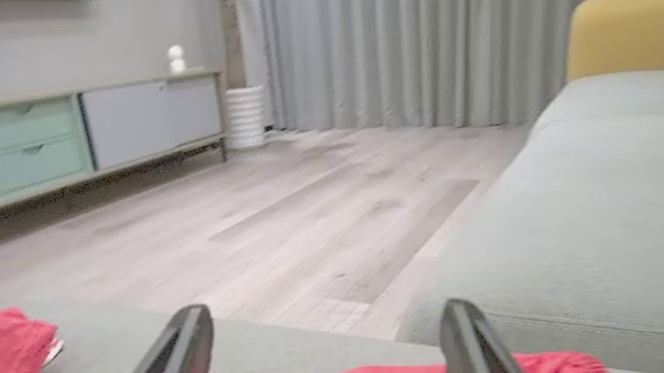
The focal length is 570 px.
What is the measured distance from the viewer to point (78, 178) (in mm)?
2358

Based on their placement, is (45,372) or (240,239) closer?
(45,372)

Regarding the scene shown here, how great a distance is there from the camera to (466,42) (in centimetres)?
364.3

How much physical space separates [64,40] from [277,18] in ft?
5.577

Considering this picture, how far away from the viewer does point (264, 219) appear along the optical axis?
2107 mm

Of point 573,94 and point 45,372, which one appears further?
point 573,94

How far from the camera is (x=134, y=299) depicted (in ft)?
4.864

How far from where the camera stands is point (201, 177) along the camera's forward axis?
291.2 centimetres

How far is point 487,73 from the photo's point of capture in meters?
3.627

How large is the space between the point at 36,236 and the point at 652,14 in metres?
2.593

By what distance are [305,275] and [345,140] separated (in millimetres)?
2110

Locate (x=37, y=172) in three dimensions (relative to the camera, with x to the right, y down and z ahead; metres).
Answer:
(-1.124, -0.052, 2.194)

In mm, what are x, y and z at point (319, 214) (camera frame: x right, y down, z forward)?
(-47, 105, 2108)

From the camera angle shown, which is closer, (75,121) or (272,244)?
(272,244)

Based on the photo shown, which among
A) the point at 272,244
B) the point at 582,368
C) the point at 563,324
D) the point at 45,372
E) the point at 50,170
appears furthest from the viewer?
the point at 50,170

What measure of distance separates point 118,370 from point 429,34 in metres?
3.573

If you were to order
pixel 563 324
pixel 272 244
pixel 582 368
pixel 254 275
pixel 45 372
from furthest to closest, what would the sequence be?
1. pixel 272 244
2. pixel 254 275
3. pixel 563 324
4. pixel 45 372
5. pixel 582 368

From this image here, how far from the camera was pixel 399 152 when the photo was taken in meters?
3.071

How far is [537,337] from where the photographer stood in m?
0.521

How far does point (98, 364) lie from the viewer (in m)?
0.409

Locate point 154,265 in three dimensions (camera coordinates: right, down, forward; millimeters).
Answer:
(-544, 242, 1727)

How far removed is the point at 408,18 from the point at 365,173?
1479 mm

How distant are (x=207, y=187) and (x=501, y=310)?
7.468ft
